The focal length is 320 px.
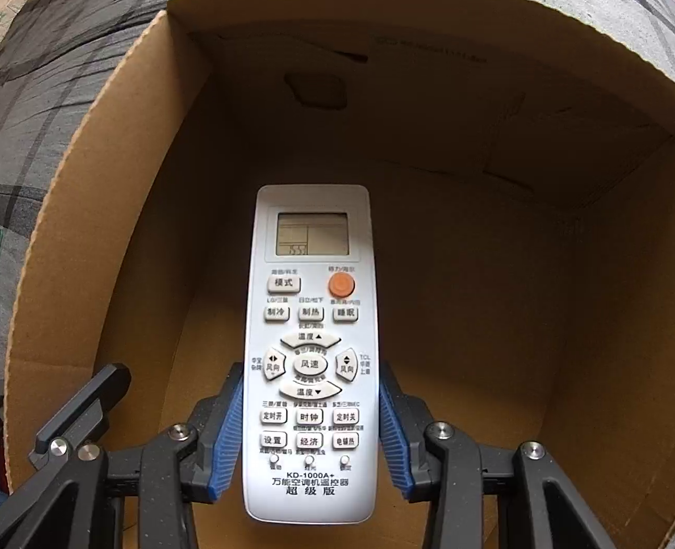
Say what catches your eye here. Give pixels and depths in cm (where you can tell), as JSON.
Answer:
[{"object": "open cardboard box", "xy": [604, 291]}, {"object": "white air-conditioner remote", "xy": [312, 343], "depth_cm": 10.5}]

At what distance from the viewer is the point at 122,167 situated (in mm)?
95

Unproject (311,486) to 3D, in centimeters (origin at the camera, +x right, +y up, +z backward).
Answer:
(-0.8, -7.1, -9.1)

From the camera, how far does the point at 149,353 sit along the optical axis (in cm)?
14.2

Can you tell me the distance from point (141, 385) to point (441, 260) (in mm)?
168

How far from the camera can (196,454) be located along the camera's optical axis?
6.9 cm

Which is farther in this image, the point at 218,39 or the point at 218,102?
the point at 218,102

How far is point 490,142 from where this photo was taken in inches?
4.99

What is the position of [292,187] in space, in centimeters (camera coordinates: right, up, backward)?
(-1.8, 3.6, -12.7)

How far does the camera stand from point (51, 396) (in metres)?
0.078

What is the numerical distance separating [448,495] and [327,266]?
3.33 inches

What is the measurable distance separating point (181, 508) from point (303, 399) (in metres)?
0.056

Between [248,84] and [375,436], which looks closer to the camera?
[375,436]

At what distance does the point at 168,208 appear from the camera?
0.427 feet

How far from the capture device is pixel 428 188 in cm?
16.2

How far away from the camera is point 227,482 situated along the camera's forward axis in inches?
2.88

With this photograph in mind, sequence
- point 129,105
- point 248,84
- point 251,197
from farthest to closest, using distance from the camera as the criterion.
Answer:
point 251,197
point 248,84
point 129,105

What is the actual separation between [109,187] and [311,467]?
122 mm
